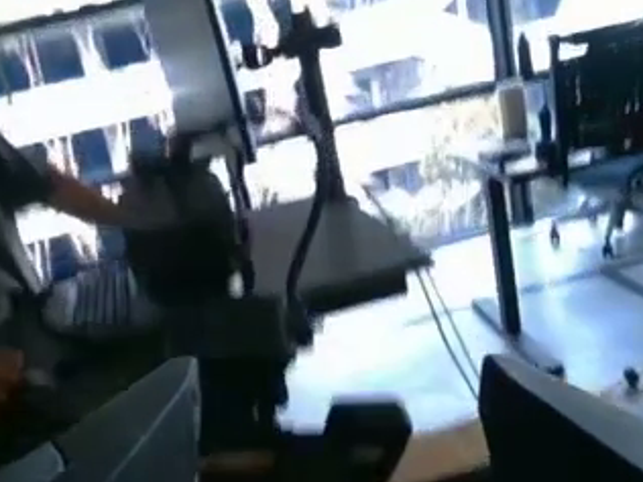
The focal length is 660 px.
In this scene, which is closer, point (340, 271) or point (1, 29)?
point (340, 271)

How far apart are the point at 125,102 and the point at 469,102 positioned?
184.8 centimetres

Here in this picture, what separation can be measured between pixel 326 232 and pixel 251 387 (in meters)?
0.86

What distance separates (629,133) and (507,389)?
2394mm

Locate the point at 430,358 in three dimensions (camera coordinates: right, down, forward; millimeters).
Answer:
(444, 487, 2714)

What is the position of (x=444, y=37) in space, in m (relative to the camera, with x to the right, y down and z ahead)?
(0.655, -1.090, 3.613)

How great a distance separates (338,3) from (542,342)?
78.85 inches

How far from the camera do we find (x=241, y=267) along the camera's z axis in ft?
1.24

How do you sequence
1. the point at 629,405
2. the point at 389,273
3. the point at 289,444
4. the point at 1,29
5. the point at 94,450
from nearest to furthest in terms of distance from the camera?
the point at 94,450
the point at 289,444
the point at 389,273
the point at 629,405
the point at 1,29

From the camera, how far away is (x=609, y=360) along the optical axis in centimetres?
245.2

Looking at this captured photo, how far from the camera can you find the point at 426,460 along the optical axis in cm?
73.9

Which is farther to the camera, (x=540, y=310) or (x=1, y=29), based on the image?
(x=1, y=29)

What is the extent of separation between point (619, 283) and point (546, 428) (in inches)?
127.10

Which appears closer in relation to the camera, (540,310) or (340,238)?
(340,238)

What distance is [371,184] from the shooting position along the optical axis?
3748mm

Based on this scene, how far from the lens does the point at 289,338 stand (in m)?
0.34

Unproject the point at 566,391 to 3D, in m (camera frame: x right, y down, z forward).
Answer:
(0.033, 0.021, 0.091)

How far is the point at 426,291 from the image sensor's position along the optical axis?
3.35 meters

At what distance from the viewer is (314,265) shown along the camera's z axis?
1.02m

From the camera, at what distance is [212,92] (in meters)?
1.04

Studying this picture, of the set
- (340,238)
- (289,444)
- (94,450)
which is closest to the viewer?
(94,450)

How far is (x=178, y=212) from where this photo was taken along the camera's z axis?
351 millimetres

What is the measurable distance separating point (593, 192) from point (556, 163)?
1698 millimetres
